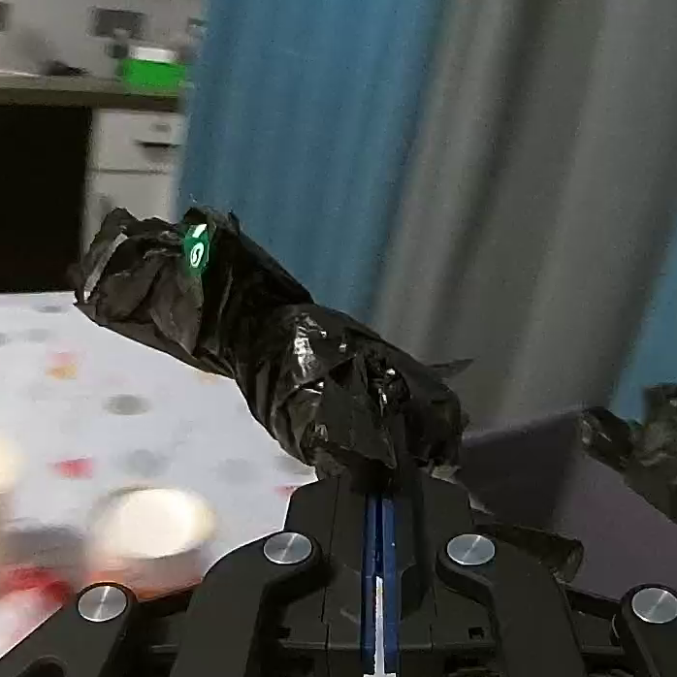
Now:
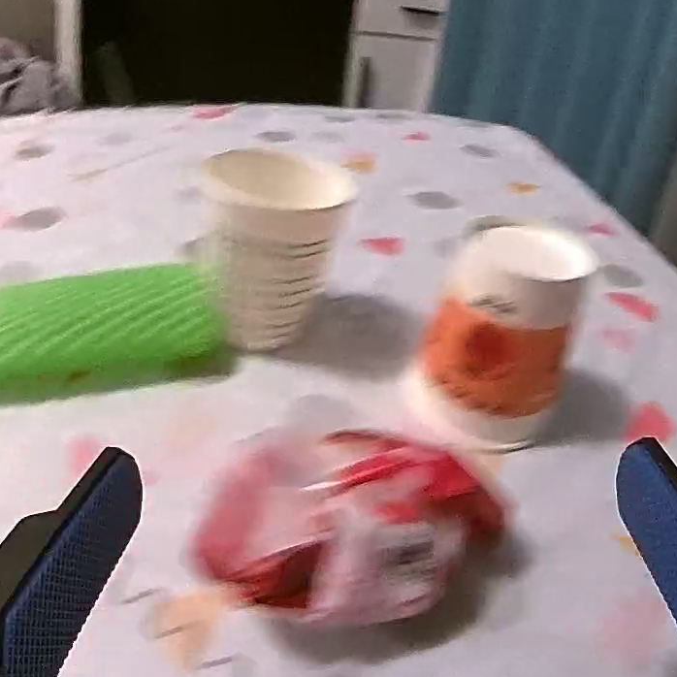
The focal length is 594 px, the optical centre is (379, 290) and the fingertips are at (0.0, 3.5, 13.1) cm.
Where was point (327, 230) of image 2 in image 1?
out of view
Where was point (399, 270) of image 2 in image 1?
[84, 496]
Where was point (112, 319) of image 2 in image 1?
out of view
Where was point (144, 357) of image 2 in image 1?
out of view
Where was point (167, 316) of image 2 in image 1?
out of view
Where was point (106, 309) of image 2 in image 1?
out of view
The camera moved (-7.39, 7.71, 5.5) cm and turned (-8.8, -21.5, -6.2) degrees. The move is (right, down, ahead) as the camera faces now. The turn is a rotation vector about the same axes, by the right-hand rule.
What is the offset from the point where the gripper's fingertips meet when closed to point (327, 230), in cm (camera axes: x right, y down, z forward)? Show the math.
Same point in image 1: out of view, so can't triangulate
Depth ≈ 24.9 cm
Right of the camera = (x - centre x) · depth / focal length = (327 - 379) · 24.9 / 594 = -2.2 cm
Down from the camera = (y - centre y) · depth / focal length = (230 - 290) · 24.9 / 594 = -2.5 cm
Offset = (right, down, depth) - fingertips = (-2.2, -2.5, 24.9) - (0.0, 3.5, 13.1) = (-2.2, -6.0, 11.8) cm
If I closed now, would that point be between the fingertips? no
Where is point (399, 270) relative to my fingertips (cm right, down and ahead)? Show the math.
Same point in image 1: (84, 496)
Lens distortion: too large to triangulate
Depth ≈ 35.8 cm
Right of the camera = (x - centre x) · depth / focal length = (399 - 379) · 35.8 / 594 = 1.2 cm
Down from the camera = (y - centre y) · depth / focal length = (270 - 290) · 35.8 / 594 = -1.2 cm
Offset = (right, down, depth) - fingertips = (1.2, -1.2, 35.8) - (0.0, 3.5, 13.1) = (1.2, -4.7, 22.7) cm
If I closed now, would that point be between the fingertips? no
